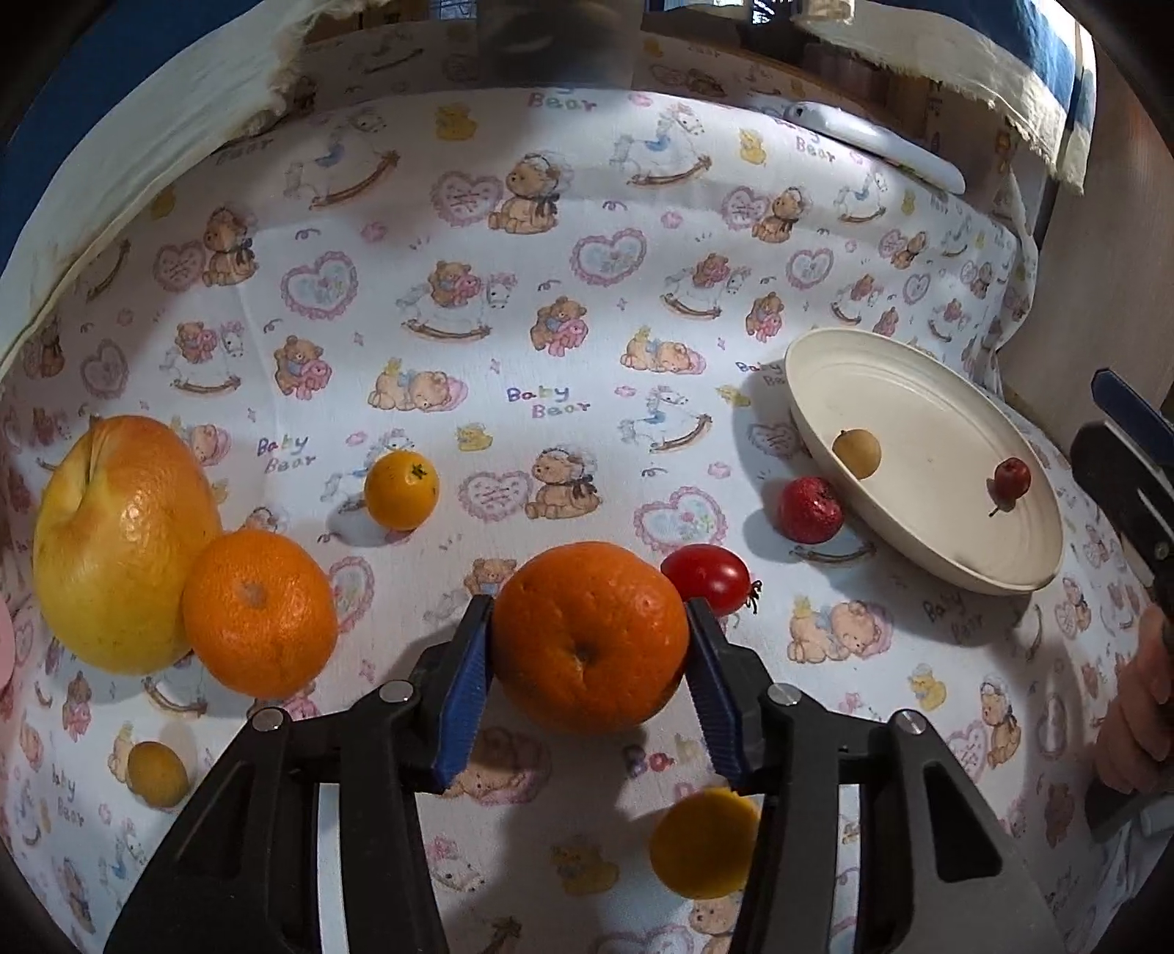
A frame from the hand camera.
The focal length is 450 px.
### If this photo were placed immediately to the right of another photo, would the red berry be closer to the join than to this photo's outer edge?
no

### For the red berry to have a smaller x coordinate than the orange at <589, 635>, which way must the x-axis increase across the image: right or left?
left

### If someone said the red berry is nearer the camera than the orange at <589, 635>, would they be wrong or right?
wrong

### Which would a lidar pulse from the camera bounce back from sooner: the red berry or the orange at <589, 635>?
the orange

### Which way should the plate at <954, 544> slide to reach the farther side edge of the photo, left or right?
left

